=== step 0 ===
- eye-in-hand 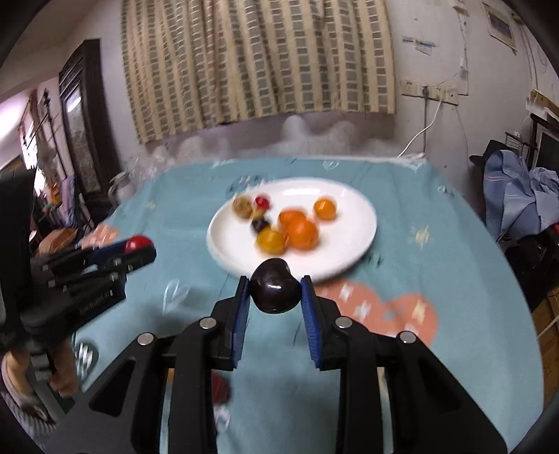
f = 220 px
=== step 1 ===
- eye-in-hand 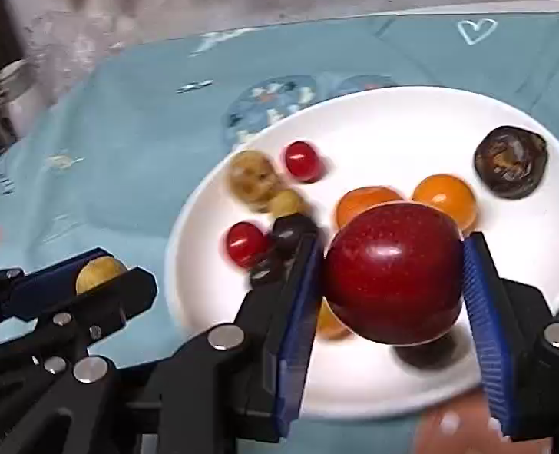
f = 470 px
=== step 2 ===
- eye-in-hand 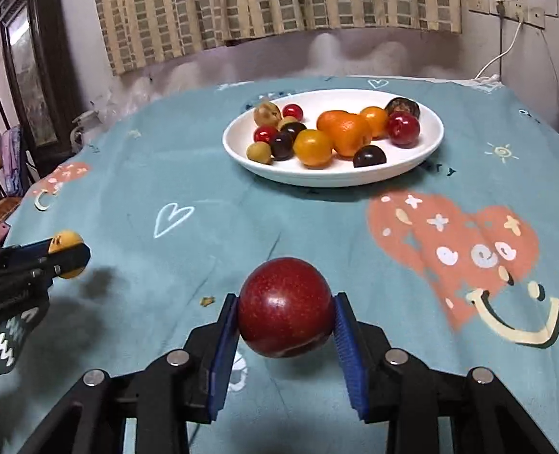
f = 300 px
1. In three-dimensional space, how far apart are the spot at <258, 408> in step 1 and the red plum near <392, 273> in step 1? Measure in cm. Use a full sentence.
The distance separating the spot at <258, 408> in step 1 and the red plum near <392, 273> in step 1 is roughly 5.2 centimetres.
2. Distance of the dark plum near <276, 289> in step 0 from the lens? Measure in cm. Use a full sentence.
The z-distance from the camera to the dark plum near <276, 289> in step 0 is 11.6 centimetres.
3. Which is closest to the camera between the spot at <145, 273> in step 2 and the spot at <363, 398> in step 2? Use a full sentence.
Of the spot at <145, 273> in step 2 and the spot at <363, 398> in step 2, the lower depth value goes to the spot at <363, 398> in step 2.
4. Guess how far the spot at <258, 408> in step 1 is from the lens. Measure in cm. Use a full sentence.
Seen from the camera, the spot at <258, 408> in step 1 lies at a depth of 7.0 centimetres.
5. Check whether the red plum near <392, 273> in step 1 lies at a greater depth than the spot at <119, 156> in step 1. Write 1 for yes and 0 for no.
0
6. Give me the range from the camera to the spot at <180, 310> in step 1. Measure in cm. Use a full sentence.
The spot at <180, 310> in step 1 appears at a camera distance of 26.9 centimetres.
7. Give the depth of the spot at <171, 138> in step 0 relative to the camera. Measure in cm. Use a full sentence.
As far as I can tell, the spot at <171, 138> in step 0 is 113.7 centimetres from the camera.
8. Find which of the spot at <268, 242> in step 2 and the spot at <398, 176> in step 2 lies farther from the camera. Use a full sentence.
Depth comparison of the spot at <268, 242> in step 2 and the spot at <398, 176> in step 2: the farther is the spot at <398, 176> in step 2.
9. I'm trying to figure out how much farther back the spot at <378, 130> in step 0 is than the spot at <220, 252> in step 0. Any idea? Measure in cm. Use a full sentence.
Along the viewing axis, the spot at <378, 130> in step 0 lies beyond the spot at <220, 252> in step 0 by 59.7 centimetres.
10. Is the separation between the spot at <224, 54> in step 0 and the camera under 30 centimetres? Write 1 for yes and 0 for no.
0
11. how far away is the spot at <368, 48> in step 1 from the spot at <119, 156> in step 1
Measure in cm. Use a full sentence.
Between the spot at <119, 156> in step 1 and the spot at <368, 48> in step 1, the distance is 28.6 centimetres.
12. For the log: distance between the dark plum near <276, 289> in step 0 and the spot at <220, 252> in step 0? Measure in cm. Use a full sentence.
The spot at <220, 252> in step 0 lies at a distance from the dark plum near <276, 289> in step 0 of about 19.0 centimetres.
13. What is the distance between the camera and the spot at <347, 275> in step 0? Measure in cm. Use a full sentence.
The spot at <347, 275> in step 0 lies at roughly 25.5 centimetres from the camera.
